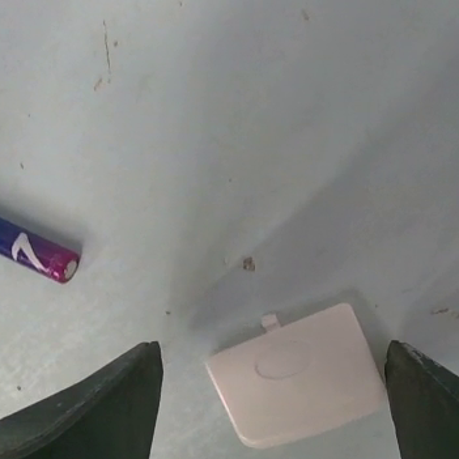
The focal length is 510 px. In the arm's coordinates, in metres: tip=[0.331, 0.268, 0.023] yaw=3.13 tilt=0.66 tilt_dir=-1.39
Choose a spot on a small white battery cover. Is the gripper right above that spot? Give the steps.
Small white battery cover: pixel (301, 381)
Spot straight below the gripper: (275, 343)
Gap right in the picture: about 0.007 m
Gap up in the picture: about -0.012 m
Picture right, in the arm's axes = (cos(yaw), sin(yaw)) = (cos(3.13), sin(3.13)) = (-1.000, 0.012)
Picture up, in the arm's axes = (-sin(yaw), cos(yaw)) = (-0.012, -1.000)
Move = gap right * picture right + gap up * picture up = 0.007 * (-1.000, 0.012) + (-0.012) * (-0.012, -1.000) = (-0.007, 0.012) m
New position = tip + move = (0.331, 0.268) + (-0.007, 0.012) = (0.324, 0.280) m
Length of the move = sqrt((-0.007)^2 + 0.012^2) = 0.014 m
Lined up (within 0.02 m)? 0.014 < 0.02, so yes
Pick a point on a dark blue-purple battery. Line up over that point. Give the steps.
Dark blue-purple battery: pixel (39, 254)
Spot straight below the gripper: (275, 343)
Gap right in the picture: about -0.070 m
Gap up in the picture: about 0.027 m
Picture right, in the arm's axes = (cos(yaw), sin(yaw)) = (cos(3.13), sin(3.13)) = (-1.000, 0.012)
Picture up, in the arm's axes = (-sin(yaw), cos(yaw)) = (-0.012, -1.000)
Move = gap right * picture right + gap up * picture up = -0.070 * (-1.000, 0.012) + 0.027 * (-0.012, -1.000) = (0.070, -0.028) m
New position = tip + move = (0.331, 0.268) + (0.070, -0.028) = (0.401, 0.240) m
Length of the move = sqrt(0.070^2 + (-0.028)^2) = 0.075 m
Lined up to begin with (within 0.02 m)? 0.075 >= 0.02, so no
